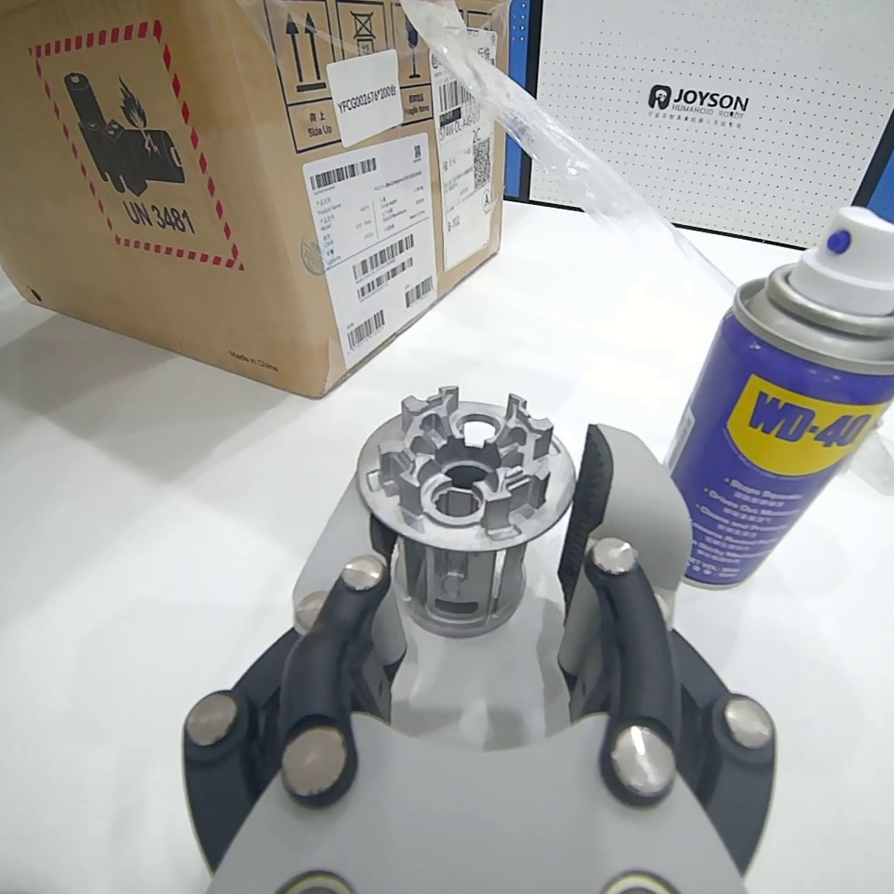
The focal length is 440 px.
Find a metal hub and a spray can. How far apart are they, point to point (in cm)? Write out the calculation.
Metal hub: pixel (461, 499), depth ≈ 10.7 cm
Spray can: pixel (815, 348), depth ≈ 9.0 cm
Gap in the image plane ≈ 8.4 cm
Depth gap = 10.7 - 9.0 = 1.7 cm
Total distance = √(gap in the image plane² + depth gap²) = √(8.4² + 1.7²) = 8.6 cm
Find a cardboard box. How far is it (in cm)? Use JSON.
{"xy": [160, 179], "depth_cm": 17.1}
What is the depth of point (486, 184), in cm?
30.8
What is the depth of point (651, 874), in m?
0.047
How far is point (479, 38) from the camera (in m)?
0.246
